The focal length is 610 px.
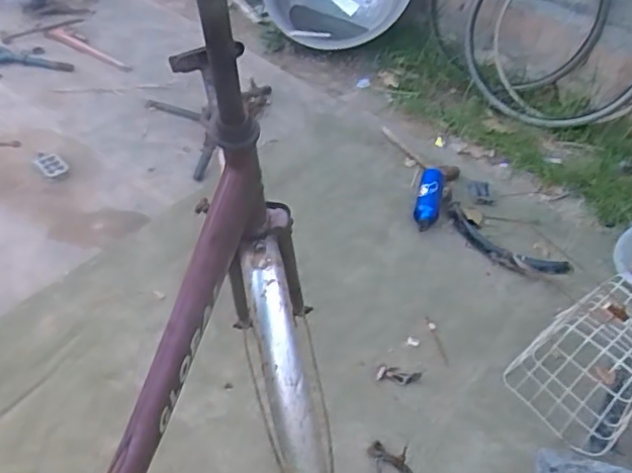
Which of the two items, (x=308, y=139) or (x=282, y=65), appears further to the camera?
(x=282, y=65)

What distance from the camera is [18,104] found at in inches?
71.53

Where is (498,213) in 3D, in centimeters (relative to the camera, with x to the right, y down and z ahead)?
(50.0, -6.2, 170.2)

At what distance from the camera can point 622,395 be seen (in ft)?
3.850

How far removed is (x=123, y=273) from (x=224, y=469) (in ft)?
1.797

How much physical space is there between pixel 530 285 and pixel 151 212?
0.978 m

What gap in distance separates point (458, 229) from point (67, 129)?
1.146 metres

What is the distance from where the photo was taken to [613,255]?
1545 millimetres

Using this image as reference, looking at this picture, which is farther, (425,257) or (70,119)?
(70,119)

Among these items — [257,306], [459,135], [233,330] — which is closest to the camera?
[257,306]

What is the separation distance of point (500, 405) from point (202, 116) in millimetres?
1140

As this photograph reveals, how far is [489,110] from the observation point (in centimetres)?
193.1

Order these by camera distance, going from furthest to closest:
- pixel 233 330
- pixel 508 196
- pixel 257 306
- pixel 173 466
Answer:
pixel 508 196 → pixel 233 330 → pixel 173 466 → pixel 257 306

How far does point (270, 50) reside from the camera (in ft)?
7.074

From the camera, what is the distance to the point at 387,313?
1433 millimetres

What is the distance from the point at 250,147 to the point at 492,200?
123.5 centimetres

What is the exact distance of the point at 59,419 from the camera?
46.46 inches

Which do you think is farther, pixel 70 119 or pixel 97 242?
pixel 70 119

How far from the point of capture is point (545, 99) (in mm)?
1954

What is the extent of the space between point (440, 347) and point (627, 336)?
1.211ft

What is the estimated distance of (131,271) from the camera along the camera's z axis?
1455 mm

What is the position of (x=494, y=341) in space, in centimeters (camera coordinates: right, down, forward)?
(42.0, 24.6, 144.2)

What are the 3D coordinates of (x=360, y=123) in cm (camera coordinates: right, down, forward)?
(13.6, -34.4, 189.4)
